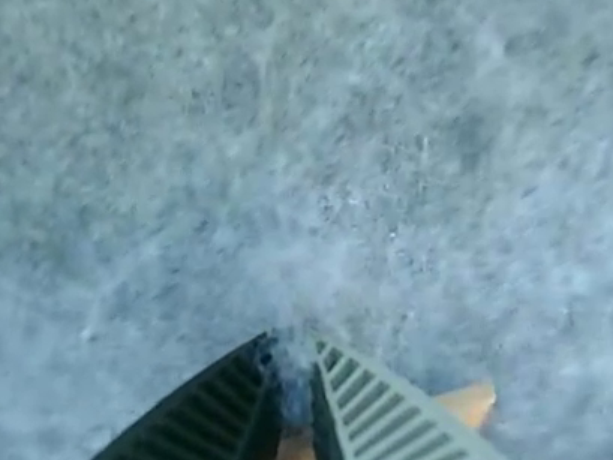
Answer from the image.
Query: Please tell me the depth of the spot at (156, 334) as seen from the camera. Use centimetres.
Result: In this image, the depth of the spot at (156, 334) is roughly 12.1 cm.
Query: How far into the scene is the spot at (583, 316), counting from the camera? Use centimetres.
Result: Relative to the camera, the spot at (583, 316) sits at a depth of 11.3 cm.
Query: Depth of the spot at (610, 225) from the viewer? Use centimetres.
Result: Seen from the camera, the spot at (610, 225) lies at a depth of 11.0 cm.
